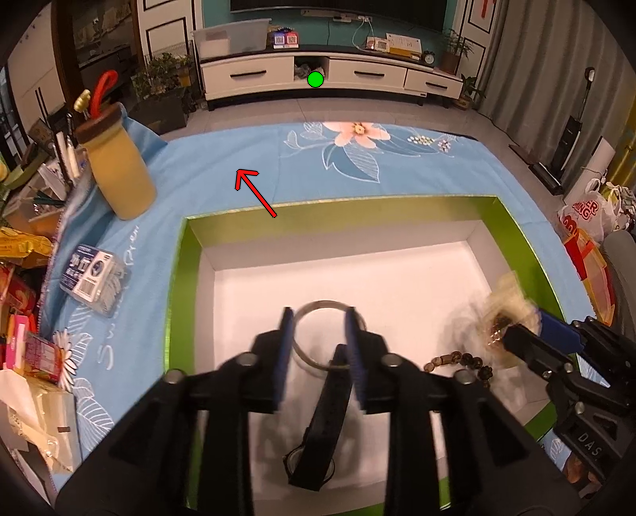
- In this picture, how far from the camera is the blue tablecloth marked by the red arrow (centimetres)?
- roughly 29.3 centimeters
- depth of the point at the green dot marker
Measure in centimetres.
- roughly 138.4 centimeters
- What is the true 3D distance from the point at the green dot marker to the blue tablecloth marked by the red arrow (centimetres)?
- roughly 154.3 centimeters
